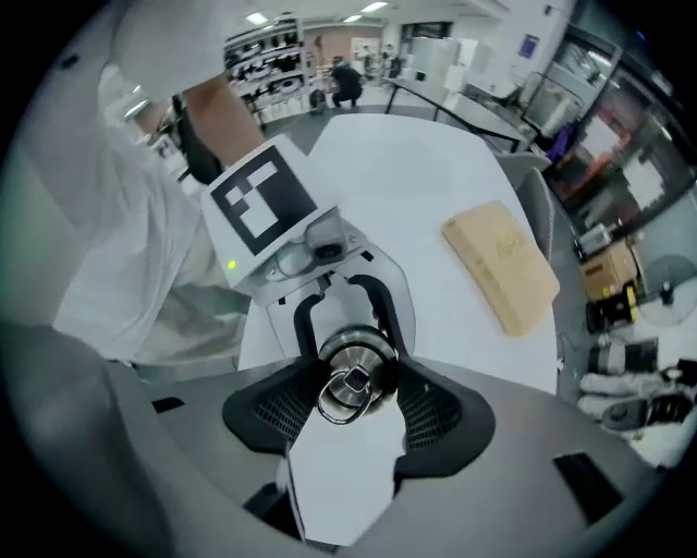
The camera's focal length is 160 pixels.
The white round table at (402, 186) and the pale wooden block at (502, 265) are 9.8 inches apart.
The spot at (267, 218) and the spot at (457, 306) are 10.7 inches apart.
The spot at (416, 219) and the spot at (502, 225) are 6.5 inches apart.
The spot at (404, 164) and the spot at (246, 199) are 15.9 inches apart.
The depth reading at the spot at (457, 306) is 9.2 inches.
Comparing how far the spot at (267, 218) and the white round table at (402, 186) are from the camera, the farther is the white round table at (402, 186).
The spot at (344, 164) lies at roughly 14.0 inches from the camera.
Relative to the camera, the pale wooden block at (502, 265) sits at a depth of 8.4 inches.
